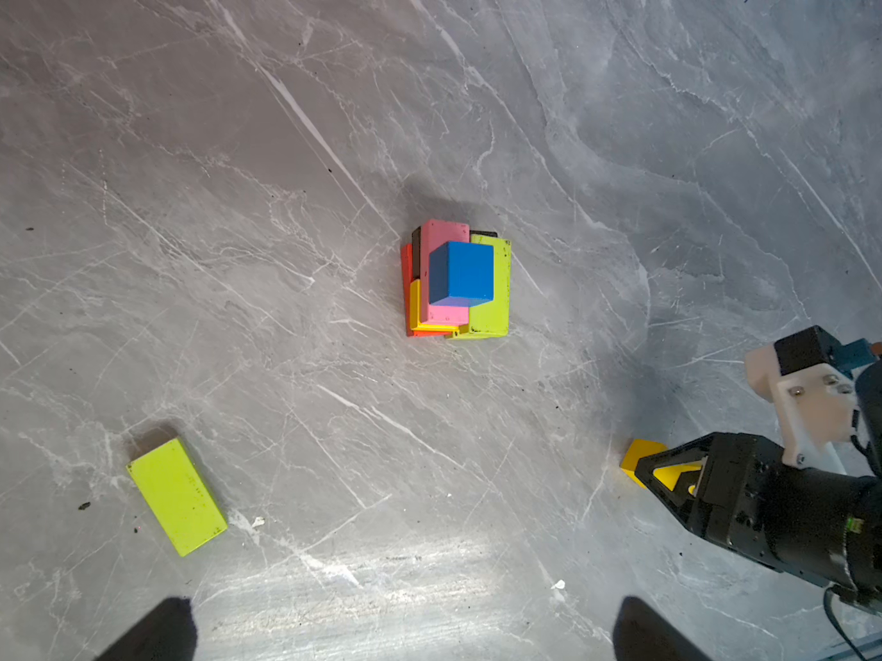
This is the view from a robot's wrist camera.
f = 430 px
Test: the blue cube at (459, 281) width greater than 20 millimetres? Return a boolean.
true

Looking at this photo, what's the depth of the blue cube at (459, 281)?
9.6 inches

